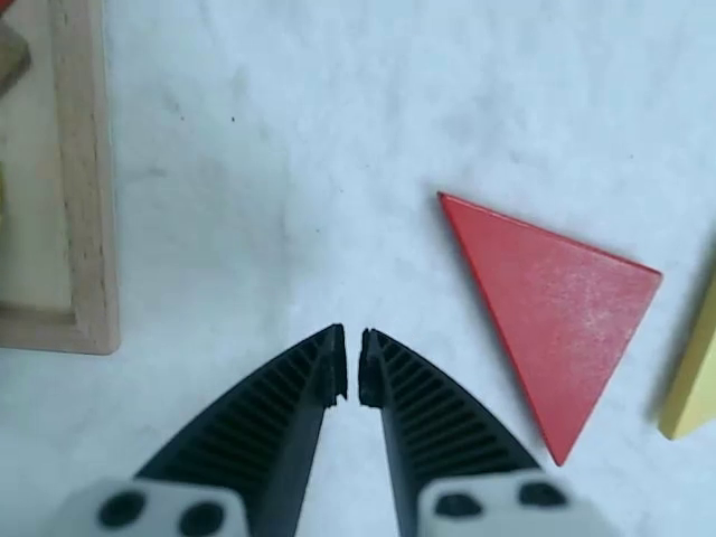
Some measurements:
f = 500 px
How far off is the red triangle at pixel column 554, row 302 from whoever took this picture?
Roughly 145 millimetres
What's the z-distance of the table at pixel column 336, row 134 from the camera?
Roughly 140 millimetres
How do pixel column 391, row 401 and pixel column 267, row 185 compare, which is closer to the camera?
Pixel column 391, row 401
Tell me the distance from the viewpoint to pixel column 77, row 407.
Roughly 163 millimetres
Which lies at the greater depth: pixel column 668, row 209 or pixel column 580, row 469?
Pixel column 580, row 469
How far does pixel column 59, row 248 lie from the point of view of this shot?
Roughly 148 millimetres
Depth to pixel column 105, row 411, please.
Roughly 163 millimetres
